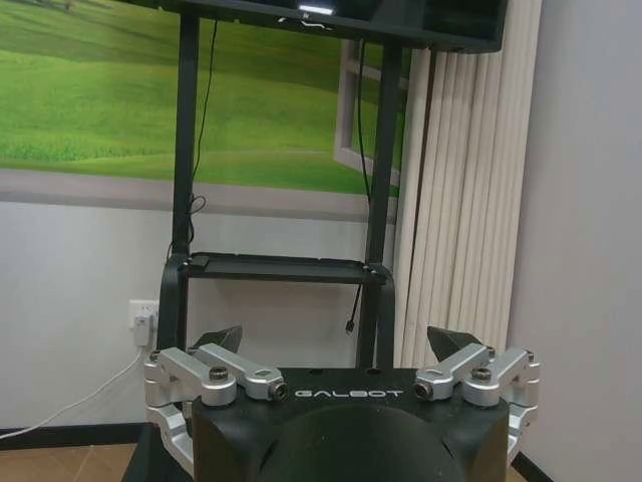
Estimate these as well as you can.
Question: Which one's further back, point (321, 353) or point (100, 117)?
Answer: Point (321, 353).

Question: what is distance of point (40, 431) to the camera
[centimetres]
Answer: 107.8 centimeters.

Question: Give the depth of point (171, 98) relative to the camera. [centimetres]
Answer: 103.5 centimeters.

